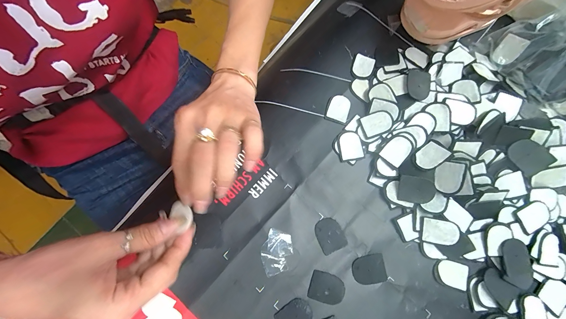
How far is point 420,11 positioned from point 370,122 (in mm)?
150

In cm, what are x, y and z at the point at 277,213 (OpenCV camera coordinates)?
(-0.6, 5.9, 26.4)

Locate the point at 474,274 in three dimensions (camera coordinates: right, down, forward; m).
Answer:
(0.195, 0.117, 0.247)

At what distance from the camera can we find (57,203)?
1.155m

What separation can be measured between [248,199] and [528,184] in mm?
290

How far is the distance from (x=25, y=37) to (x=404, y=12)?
1.241 feet

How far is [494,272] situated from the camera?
0.799 ft

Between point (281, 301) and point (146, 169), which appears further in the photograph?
point (146, 169)

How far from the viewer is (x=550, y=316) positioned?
0.238 metres

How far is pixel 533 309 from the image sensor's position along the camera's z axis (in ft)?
0.770

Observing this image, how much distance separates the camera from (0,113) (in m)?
0.210

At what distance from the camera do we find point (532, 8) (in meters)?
0.281

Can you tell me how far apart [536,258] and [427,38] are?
0.264 metres

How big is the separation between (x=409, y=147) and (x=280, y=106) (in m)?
0.150

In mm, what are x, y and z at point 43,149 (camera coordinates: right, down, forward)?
(-325, -14, 330)

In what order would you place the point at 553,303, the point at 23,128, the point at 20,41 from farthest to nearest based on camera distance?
the point at 23,128 → the point at 553,303 → the point at 20,41

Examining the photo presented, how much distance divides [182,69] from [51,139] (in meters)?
0.205

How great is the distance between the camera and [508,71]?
0.910ft

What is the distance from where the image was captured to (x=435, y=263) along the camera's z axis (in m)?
0.251

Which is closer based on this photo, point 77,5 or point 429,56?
point 77,5

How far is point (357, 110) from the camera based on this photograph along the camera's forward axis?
287 millimetres

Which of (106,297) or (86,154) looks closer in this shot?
(106,297)

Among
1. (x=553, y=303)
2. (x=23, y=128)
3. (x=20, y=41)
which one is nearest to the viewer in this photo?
(x=20, y=41)
